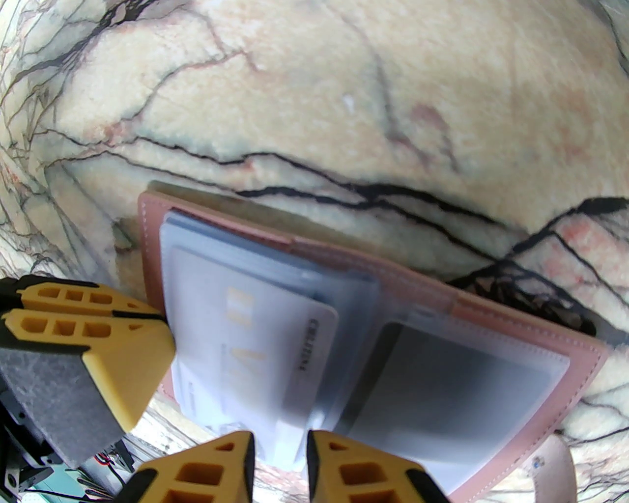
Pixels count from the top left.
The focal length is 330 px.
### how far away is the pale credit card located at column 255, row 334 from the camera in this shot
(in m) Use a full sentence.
The pale credit card located at column 255, row 334 is at a depth of 0.093 m.

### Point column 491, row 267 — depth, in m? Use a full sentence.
The camera is separated from point column 491, row 267 by 0.069 m.

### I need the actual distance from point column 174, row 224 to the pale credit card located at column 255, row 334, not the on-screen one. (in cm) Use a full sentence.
A string stretched from point column 174, row 224 to the pale credit card located at column 255, row 334 would measure 4.0 cm.

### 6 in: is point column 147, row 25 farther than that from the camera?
no

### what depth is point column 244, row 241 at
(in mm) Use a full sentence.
Measured from the camera, point column 244, row 241 is 88 mm away.

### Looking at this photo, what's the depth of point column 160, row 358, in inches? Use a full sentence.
In this image, the depth of point column 160, row 358 is roughly 4.2 in.

